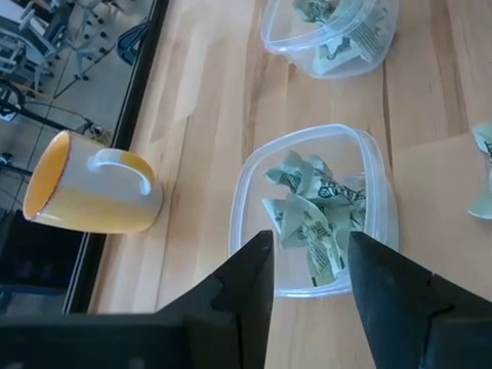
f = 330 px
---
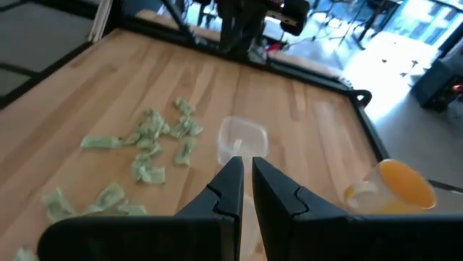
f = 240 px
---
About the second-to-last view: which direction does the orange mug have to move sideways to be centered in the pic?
Right
